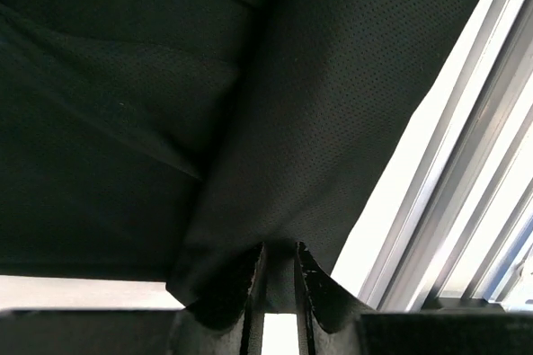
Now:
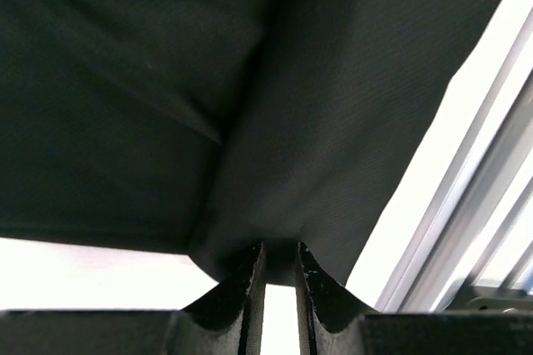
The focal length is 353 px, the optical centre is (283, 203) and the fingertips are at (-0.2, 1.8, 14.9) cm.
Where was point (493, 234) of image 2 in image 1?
[454, 244]
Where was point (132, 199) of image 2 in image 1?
[110, 232]
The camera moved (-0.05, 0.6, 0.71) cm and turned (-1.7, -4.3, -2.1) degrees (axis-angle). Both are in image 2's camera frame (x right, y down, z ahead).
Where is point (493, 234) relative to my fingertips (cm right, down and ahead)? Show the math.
Match in image 1: (454, 244)
Lens distortion: small
Without the rotation = (454, 244) rotated by (1.7, 4.3, 2.1) degrees = (486, 242)
Shift in y = 242 - 234 = 8 px, too small to triangulate
Depth ≈ 19.7 cm
Right of the camera ≈ 11.9 cm
Down from the camera ≈ 1.7 cm
Offset = (right, down, depth) - fingertips = (11.9, 1.7, 19.7) - (-0.2, 1.8, 14.9) = (12.1, -0.1, 4.8) cm
Is that point where the fingertips would close? no
